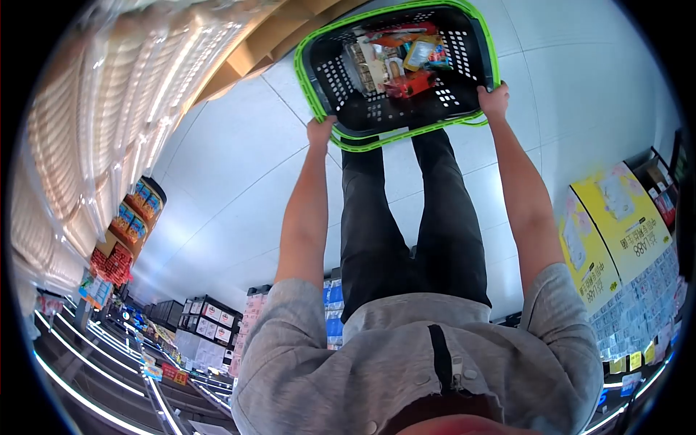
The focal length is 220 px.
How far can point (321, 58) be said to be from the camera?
0.541 meters

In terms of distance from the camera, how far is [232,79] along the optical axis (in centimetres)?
52.6

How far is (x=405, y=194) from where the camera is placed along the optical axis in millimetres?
1264

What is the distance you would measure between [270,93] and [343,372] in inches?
44.49

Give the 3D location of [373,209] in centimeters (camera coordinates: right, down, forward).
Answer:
(6.0, -4.4, 61.4)

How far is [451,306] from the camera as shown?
0.405m

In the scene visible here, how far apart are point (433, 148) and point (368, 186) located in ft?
0.839

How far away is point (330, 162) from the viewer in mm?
1173

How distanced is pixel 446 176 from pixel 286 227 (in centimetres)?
47.2

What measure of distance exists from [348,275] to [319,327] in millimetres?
268

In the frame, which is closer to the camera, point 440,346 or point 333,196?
point 440,346

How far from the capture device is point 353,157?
76.6cm

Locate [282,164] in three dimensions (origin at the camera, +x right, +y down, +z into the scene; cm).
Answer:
(-41.5, -36.6, 126.0)

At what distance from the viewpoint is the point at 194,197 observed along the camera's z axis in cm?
147.6

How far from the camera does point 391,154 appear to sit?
1.105m

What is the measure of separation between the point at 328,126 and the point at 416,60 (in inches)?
18.91

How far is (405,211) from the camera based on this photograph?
1.330 meters

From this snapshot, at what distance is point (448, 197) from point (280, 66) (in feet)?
2.939

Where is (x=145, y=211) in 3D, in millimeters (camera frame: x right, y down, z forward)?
(-1631, -107, 1189)
